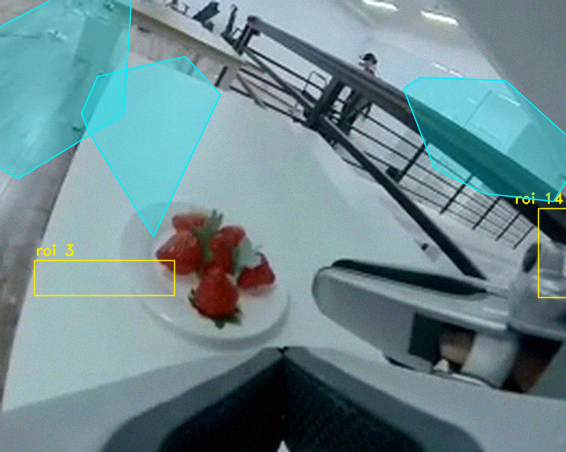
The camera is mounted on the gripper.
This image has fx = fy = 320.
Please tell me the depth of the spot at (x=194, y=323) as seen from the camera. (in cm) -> 22.4 centimeters
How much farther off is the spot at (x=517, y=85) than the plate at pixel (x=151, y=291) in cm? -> 329.9 centimeters
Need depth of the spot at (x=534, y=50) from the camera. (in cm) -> 291.6 centimeters
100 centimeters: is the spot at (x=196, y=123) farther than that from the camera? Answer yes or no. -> no
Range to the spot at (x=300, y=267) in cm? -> 36.0 centimeters
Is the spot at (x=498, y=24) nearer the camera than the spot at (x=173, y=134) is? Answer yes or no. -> no
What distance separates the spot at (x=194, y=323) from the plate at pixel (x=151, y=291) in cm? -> 3.9 centimeters
